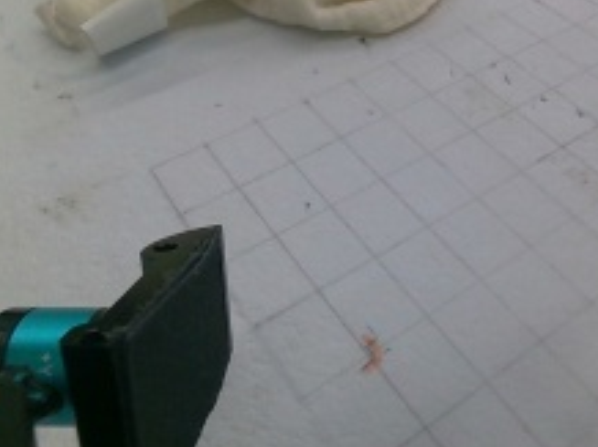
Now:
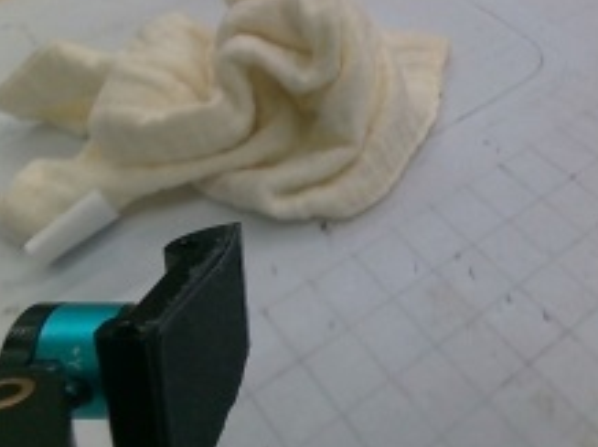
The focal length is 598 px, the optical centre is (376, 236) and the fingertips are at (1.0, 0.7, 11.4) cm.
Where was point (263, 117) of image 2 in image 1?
out of view
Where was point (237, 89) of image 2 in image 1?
out of view
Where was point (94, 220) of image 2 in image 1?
[145, 17]
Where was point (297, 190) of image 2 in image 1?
[340, 2]
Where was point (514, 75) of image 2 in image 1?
out of view
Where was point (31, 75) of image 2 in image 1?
out of view
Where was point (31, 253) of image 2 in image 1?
[84, 41]
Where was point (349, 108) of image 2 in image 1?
out of view
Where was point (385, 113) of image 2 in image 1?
out of view
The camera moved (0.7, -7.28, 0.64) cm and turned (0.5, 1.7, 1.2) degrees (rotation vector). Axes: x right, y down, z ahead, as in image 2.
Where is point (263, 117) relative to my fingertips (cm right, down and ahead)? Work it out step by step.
Same point in image 1: out of view, so can't triangulate
Depth: about 23.3 cm
Right of the camera = (x - centre x) * depth / focal length = (263 - 376) * 23.3 / 598 = -4.4 cm
Down from the camera = (y - centre y) * depth / focal length = (117 - 236) * 23.3 / 598 = -4.6 cm
From the fingertips = (right, down, depth) - fingertips = (-4.4, -4.6, 23.3) - (1.0, 0.7, 11.4) = (-5.4, -5.3, 11.9) cm
Would closing now pinch that exact spot? no
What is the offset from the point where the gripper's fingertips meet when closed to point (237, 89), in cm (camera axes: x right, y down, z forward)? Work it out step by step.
Same point in image 1: out of view, so can't triangulate
Depth: about 22.0 cm
Right of the camera = (x - centre x) * depth / focal length = (237 - 376) * 22.0 / 598 = -5.1 cm
Down from the camera = (y - centre y) * depth / focal length = (89 - 236) * 22.0 / 598 = -5.4 cm
From the fingertips = (right, down, depth) - fingertips = (-5.1, -5.4, 22.0) - (1.0, 0.7, 11.4) = (-6.1, -6.1, 10.6) cm
Would closing now pinch that exact spot? no
